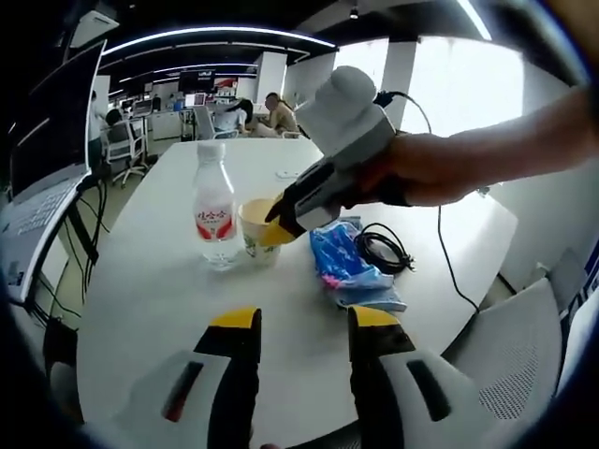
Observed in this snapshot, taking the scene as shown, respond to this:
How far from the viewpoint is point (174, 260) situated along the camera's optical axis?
25.4 cm

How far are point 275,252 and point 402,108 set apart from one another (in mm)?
3188

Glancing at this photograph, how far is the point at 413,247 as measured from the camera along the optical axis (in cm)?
37.9

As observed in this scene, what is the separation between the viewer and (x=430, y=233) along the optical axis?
44.1cm

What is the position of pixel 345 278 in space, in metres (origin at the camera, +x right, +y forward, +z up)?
(0.056, 0.264, -0.077)

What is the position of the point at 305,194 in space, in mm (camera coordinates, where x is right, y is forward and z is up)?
(0, 215, 32)

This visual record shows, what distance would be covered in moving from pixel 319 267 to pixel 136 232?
35.4 cm

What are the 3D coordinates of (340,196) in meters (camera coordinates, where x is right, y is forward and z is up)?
(0.030, 0.168, 0.022)

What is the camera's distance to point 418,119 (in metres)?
2.295

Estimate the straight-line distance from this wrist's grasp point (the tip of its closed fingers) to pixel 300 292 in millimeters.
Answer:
137

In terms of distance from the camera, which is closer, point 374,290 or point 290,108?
point 374,290

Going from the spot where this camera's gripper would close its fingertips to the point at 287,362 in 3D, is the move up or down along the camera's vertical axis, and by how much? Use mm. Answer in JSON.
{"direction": "down", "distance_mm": 98}

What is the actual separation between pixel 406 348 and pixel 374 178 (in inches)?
5.26

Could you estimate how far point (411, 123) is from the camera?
242.2 cm

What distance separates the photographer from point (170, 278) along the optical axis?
22.6cm

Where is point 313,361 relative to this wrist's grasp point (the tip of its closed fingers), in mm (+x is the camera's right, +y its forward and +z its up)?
(11, 51, -100)

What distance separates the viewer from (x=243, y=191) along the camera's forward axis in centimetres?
47.1

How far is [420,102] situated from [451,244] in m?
2.880

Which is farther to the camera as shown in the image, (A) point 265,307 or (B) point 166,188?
(B) point 166,188

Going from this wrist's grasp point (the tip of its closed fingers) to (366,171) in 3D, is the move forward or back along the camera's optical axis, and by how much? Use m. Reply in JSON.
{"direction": "forward", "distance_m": 0.031}

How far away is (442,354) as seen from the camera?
17.7 centimetres

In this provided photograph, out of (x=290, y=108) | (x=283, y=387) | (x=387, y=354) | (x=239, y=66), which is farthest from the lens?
(x=239, y=66)

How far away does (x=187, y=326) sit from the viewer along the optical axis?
0.178 m

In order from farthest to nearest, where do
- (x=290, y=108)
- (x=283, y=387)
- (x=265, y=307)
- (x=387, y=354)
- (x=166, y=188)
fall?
(x=290, y=108)
(x=166, y=188)
(x=265, y=307)
(x=283, y=387)
(x=387, y=354)

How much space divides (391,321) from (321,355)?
0.148 metres

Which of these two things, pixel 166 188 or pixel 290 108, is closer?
pixel 166 188

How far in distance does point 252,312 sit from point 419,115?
3.226 metres
